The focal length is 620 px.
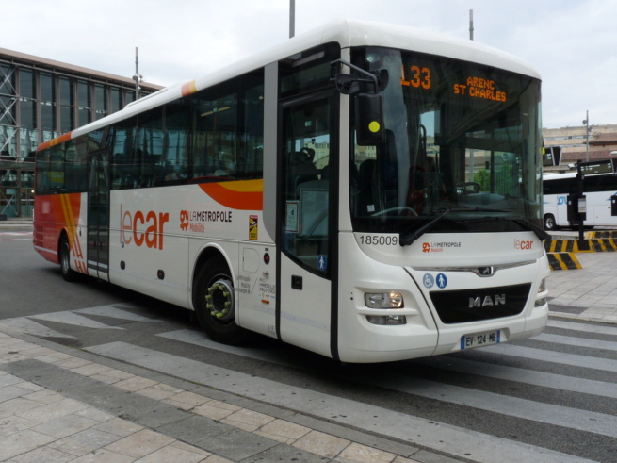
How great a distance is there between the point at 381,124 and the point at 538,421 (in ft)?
8.59

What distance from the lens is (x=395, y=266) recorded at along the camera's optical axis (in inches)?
202

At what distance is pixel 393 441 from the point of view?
435 cm

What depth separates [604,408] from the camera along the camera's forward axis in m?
5.19

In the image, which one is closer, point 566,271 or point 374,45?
point 374,45

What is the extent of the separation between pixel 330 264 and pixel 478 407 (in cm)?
168

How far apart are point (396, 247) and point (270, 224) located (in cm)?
146

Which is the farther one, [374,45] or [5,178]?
[5,178]

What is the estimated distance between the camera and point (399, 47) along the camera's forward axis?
17.3ft

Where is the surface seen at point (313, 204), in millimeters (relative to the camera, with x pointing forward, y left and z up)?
(5569, -41, 247)

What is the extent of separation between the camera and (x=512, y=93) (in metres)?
6.04

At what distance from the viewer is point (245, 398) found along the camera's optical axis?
17.1 ft

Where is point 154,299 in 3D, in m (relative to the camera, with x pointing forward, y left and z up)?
(10.90, 2.74, -1.20)

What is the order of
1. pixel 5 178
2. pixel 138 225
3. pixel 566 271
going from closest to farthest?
pixel 138 225
pixel 566 271
pixel 5 178

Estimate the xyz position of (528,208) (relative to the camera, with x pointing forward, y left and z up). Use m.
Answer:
(6.08, -2.13, 0.22)

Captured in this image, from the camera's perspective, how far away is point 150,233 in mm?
8847

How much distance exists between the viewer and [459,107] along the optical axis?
5587 millimetres

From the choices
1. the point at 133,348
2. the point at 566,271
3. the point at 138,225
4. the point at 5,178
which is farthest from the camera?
the point at 5,178

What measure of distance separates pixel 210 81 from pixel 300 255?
2.82 metres

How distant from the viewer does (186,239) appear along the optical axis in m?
7.81

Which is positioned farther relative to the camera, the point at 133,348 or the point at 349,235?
the point at 133,348

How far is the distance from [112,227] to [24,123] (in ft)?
135

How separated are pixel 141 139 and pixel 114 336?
3035mm
